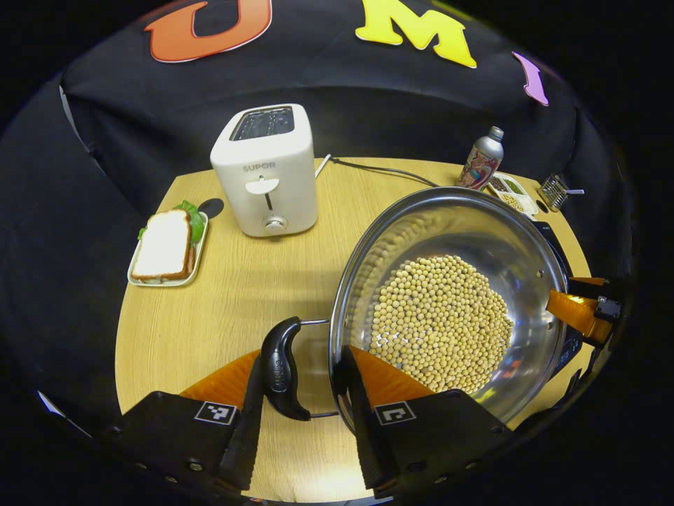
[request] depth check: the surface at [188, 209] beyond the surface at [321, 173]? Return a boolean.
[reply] false
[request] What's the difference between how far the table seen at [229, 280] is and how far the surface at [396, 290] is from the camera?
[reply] about 44 mm
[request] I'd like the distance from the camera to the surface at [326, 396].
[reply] about 184 mm
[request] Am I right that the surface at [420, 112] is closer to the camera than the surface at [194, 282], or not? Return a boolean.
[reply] false
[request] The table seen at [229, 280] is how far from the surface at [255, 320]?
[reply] about 68 mm
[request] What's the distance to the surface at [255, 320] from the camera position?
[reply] about 225 mm
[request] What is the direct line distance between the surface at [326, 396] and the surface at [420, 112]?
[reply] about 587 mm
